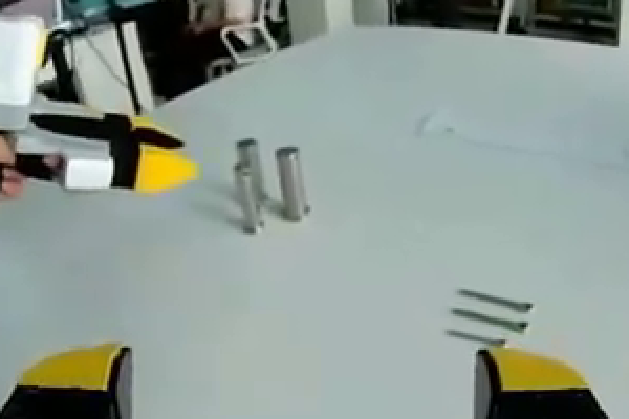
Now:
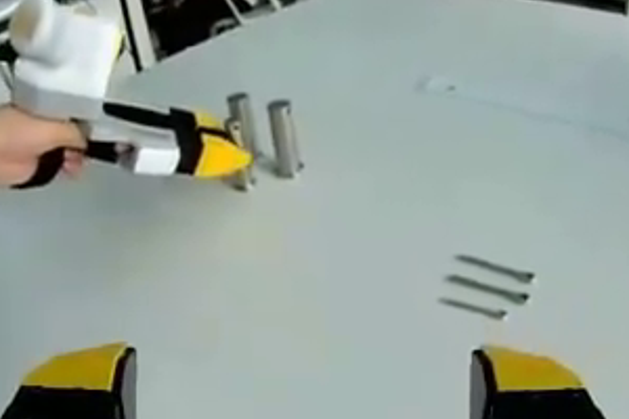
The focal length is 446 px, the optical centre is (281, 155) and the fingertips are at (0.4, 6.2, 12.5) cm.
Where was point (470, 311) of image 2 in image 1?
[470, 340]
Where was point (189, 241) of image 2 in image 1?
[198, 279]
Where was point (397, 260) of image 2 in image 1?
[400, 295]
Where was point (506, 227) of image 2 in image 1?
[503, 261]
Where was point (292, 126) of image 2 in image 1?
[299, 171]
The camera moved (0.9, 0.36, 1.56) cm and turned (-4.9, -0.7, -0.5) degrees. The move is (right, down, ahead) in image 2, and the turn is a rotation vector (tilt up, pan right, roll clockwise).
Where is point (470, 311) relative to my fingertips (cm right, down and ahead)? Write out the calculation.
Same point in image 1: (470, 340)
Lens distortion: too large to triangulate
Depth by eye ≈ 23.0 cm
Right of the camera ≈ 10.9 cm
Down from the camera ≈ 9.0 cm
From the fingertips = (right, down, depth) - fingertips = (10.9, 9.0, 23.0) - (0.4, 6.2, 12.5) = (10.5, 2.8, 10.5) cm
If I closed now, would that point be between the fingertips? no
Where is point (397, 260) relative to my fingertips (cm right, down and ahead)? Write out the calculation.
Same point in image 1: (400, 295)
Lens distortion: small
Corrected for the turn = (400, 295) rotated by (4.9, 0.7, 0.5) degrees = (402, 256)
Shift in x = 402 - 397 = 5 px, too small to triangulate
Depth by eye ≈ 27.6 cm
Right of the camera ≈ 7.5 cm
Down from the camera ≈ 6.8 cm
From the fingertips = (right, down, depth) - fingertips = (7.5, 6.8, 27.6) - (0.4, 6.2, 12.5) = (7.1, 0.6, 15.1) cm
If I closed now, would that point be between the fingertips? no
